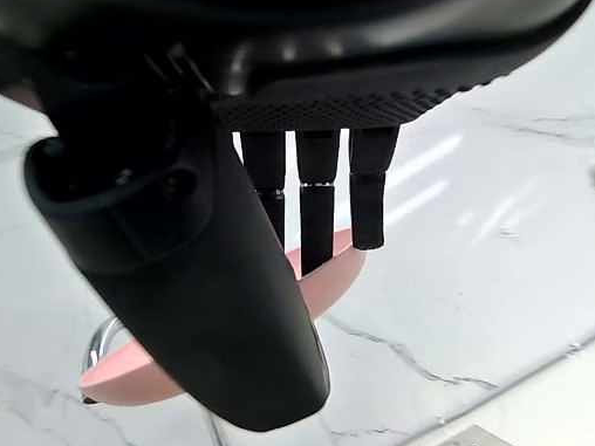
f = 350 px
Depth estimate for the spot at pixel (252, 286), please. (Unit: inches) 2.6
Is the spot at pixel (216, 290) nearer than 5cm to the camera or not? no
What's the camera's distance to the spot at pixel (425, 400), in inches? 19.4
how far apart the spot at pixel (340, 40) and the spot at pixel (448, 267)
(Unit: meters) 0.556
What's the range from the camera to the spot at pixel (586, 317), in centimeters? 48.1
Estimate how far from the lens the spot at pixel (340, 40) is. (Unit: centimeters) 5.1
